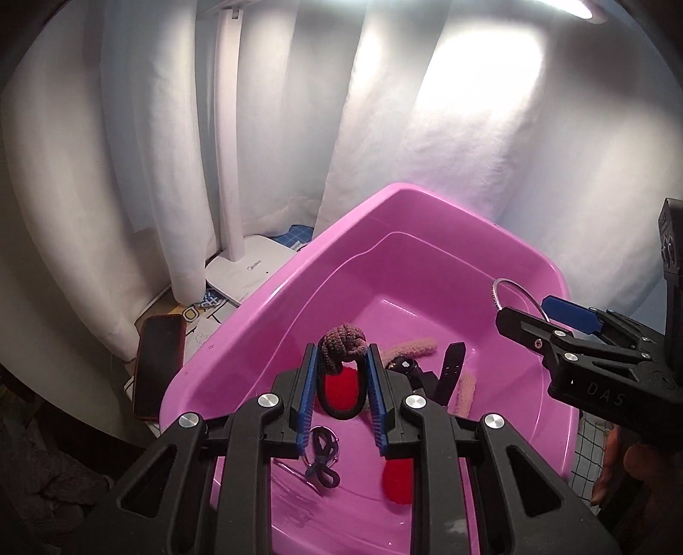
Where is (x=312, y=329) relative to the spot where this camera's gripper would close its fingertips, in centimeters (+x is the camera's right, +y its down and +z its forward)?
(-2.8, 0.7, 11.8)

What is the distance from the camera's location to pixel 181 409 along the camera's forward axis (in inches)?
4.11

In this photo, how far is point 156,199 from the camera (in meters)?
0.220

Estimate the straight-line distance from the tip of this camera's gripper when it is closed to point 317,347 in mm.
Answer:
17

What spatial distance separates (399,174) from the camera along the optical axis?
1.008 feet

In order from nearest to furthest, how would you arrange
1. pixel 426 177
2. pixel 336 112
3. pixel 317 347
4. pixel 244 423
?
pixel 244 423 < pixel 317 347 < pixel 426 177 < pixel 336 112

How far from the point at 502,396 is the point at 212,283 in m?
0.430

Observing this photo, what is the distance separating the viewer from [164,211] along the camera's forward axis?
0.769 feet

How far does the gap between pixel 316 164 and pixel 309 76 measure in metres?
0.165

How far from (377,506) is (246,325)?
25.4cm

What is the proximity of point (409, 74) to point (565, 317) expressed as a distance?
0.319 metres

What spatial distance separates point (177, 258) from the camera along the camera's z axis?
28.7cm

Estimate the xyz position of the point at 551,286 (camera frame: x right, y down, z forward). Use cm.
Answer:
(25.0, 0.1, 24.0)

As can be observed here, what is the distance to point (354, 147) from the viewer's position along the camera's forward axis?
0.329 m

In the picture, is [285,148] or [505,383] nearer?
[505,383]

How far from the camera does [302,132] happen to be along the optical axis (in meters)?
0.364

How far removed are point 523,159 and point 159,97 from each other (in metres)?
0.380

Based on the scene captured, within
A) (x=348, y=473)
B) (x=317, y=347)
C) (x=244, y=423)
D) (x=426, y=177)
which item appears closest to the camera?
(x=244, y=423)

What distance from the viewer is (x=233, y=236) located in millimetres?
373

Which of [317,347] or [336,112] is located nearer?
[317,347]

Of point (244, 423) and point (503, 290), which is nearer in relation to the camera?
point (244, 423)

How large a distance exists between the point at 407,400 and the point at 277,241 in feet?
1.437

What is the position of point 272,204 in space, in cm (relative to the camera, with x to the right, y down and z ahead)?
(-11.6, -13.5, 41.1)

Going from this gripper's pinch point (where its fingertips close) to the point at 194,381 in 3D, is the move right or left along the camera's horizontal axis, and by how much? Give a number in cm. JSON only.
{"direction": "left", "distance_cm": 7.8}

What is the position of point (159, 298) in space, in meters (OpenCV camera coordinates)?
(-0.300, 0.020, 0.356)

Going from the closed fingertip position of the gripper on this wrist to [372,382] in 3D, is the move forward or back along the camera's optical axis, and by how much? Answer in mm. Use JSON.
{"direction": "back", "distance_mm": 38}

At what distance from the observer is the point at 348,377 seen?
287 millimetres
